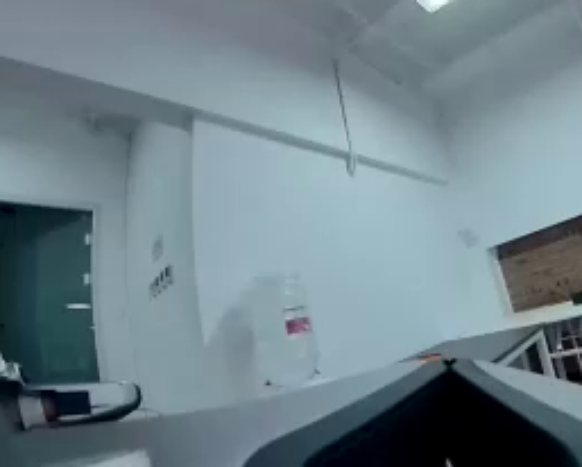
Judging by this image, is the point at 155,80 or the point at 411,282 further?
the point at 411,282

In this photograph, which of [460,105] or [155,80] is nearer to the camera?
[155,80]

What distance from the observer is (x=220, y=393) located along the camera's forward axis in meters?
1.418

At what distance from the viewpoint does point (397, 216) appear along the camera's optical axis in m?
2.316

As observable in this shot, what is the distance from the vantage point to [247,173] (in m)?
1.797

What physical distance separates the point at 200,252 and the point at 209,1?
4.687 ft

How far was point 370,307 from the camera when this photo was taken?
1958 millimetres

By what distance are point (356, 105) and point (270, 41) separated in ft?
2.390

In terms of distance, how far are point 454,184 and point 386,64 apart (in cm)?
123.5

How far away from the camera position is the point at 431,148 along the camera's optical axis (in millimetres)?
2768

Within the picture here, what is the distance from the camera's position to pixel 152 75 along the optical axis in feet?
5.265

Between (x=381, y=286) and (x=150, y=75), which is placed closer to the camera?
(x=150, y=75)

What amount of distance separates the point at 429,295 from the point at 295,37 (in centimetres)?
200.3

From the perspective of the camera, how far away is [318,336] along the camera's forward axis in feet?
5.673

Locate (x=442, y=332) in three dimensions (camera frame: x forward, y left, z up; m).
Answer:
(2.201, -0.997, -0.717)

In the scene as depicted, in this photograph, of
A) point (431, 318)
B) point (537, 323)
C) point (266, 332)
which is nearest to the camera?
point (266, 332)

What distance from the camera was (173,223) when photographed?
184.4cm

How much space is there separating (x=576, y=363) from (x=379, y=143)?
7.931ft

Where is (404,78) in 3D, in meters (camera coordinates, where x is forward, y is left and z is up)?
(2.762, -0.912, 1.388)

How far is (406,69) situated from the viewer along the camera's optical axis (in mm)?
2712

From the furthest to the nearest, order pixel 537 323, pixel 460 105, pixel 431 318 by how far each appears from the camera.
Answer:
1. pixel 460 105
2. pixel 431 318
3. pixel 537 323

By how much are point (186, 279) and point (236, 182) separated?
49.7cm

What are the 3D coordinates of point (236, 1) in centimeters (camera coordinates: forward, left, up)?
(199.5, 44.4, 138.8)
